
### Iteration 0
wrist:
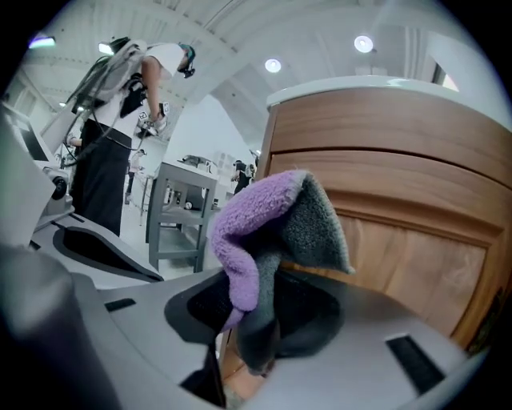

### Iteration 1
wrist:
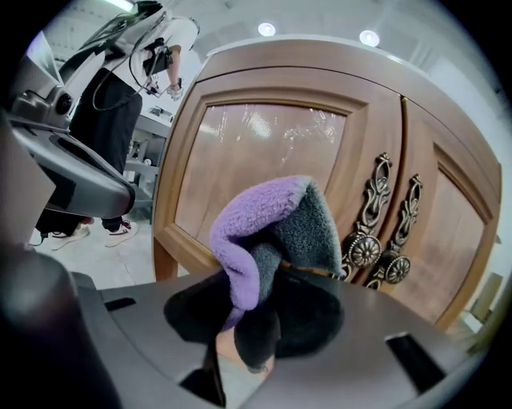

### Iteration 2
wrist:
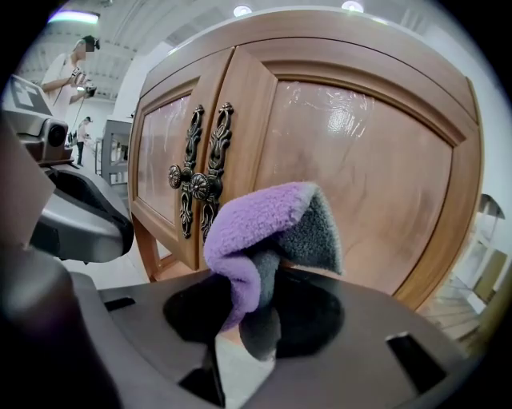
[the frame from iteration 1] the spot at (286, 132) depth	9.8 cm.
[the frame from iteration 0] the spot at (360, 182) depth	7.0 cm.
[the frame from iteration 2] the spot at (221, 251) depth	6.7 cm.
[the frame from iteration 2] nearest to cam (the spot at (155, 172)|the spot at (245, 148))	The spot at (245, 148).
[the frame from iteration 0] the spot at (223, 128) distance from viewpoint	341.6 cm.
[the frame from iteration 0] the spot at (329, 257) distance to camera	6.9 cm.
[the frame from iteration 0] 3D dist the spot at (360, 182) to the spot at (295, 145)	6.6 cm.
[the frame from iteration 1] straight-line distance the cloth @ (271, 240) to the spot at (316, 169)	6.7 cm.
